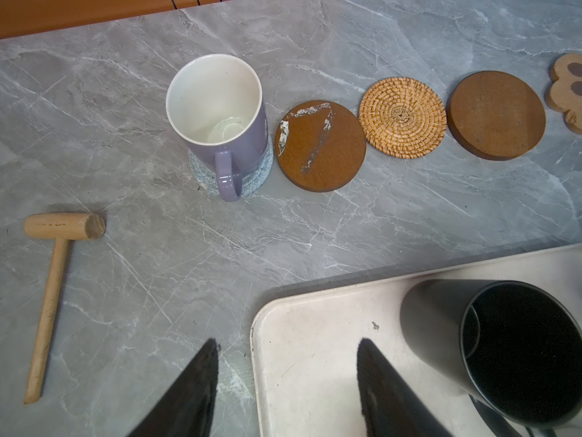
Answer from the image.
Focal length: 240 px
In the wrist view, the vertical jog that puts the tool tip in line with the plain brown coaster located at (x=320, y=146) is 1 inch up.
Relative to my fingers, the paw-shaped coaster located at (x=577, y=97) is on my right.
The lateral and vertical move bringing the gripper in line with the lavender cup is 3 inches to the left and 2 inches up.
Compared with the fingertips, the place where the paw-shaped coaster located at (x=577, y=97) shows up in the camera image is higher.
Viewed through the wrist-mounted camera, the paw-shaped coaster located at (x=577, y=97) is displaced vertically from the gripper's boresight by 3 inches up.
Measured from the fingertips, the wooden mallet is 12 inches away.
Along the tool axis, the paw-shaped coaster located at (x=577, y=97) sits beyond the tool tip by 10 inches.
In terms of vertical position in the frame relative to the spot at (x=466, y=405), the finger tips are further up.
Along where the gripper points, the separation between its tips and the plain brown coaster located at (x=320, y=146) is 9 inches.
